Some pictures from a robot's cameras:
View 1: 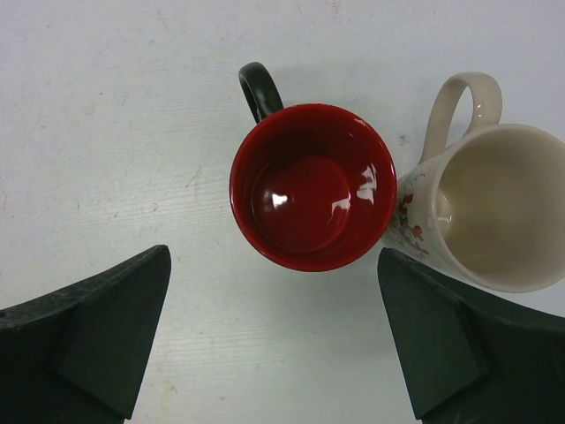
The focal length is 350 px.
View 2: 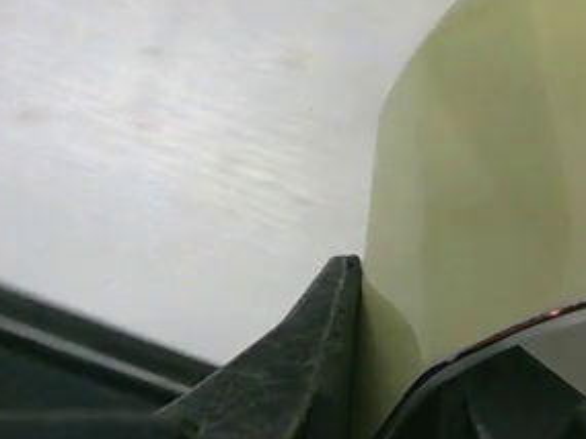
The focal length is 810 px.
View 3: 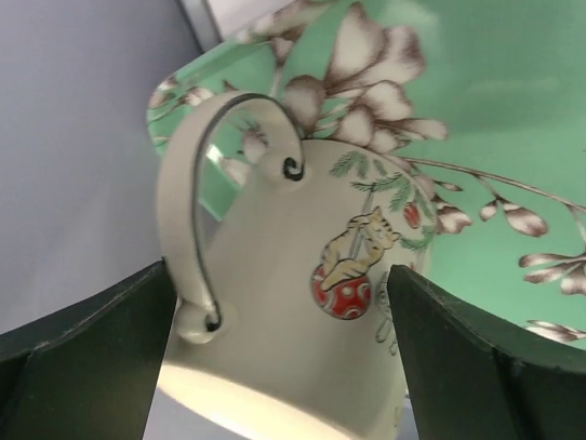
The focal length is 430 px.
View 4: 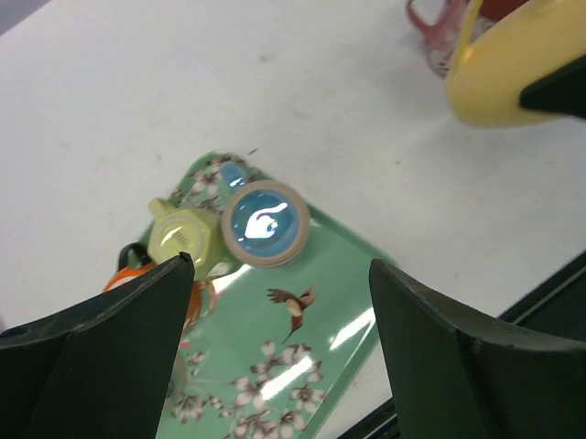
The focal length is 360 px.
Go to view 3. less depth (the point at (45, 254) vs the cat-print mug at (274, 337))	cat-print mug at (274, 337)
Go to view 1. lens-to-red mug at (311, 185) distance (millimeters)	310
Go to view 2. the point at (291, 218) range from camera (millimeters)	311
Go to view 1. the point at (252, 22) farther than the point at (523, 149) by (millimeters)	125
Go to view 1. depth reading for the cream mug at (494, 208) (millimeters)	258
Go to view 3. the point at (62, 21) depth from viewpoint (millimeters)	157
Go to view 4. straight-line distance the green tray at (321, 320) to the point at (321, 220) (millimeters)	120
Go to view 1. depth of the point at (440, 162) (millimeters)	190
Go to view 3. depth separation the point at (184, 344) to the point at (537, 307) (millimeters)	90
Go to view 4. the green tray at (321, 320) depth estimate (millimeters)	431
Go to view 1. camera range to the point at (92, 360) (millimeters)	86
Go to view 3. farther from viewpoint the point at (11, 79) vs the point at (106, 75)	point at (106, 75)
